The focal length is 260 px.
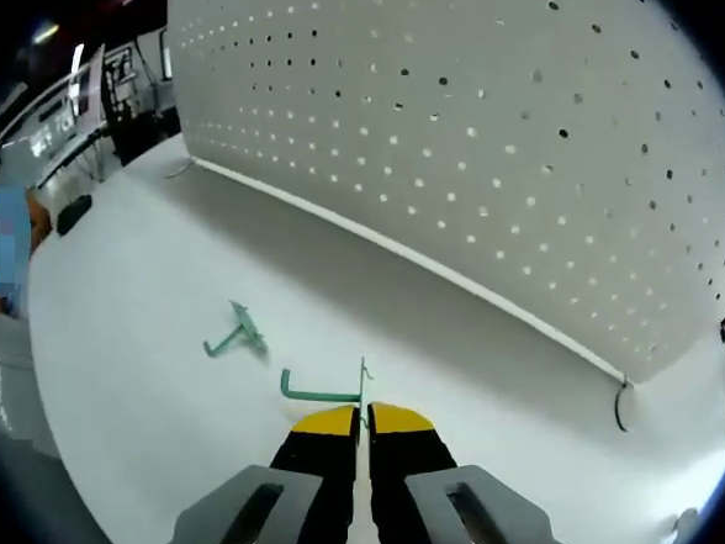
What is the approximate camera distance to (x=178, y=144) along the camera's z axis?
40.3 centimetres

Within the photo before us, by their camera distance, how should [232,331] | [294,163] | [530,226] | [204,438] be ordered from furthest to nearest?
[294,163] > [232,331] > [530,226] > [204,438]

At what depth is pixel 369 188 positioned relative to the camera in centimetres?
21.1

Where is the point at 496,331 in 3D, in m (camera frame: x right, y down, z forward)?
(0.111, 0.048, 0.193)

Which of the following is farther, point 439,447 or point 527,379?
point 527,379

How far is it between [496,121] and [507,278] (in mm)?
122

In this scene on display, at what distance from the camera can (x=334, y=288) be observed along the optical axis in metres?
0.207

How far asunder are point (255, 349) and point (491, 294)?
0.195 meters

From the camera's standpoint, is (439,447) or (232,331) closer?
(439,447)

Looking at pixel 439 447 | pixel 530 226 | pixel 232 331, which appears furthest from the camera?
pixel 232 331

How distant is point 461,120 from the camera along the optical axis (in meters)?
0.134

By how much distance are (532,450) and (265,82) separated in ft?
1.234

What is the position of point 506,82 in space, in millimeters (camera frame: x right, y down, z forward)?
(80, -108, 101)

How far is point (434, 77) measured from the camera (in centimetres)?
12.2

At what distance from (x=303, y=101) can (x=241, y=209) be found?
0.457 feet

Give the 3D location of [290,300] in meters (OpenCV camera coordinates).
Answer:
(-0.056, 0.022, 0.196)

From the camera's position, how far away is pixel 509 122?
0.117 meters

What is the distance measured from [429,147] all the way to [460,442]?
0.198 m

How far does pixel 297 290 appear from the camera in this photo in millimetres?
202

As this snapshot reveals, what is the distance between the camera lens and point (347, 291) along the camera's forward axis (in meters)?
0.206

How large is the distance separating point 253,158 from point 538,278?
30.9cm

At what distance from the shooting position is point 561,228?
0.449 feet

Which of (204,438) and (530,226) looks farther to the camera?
(530,226)
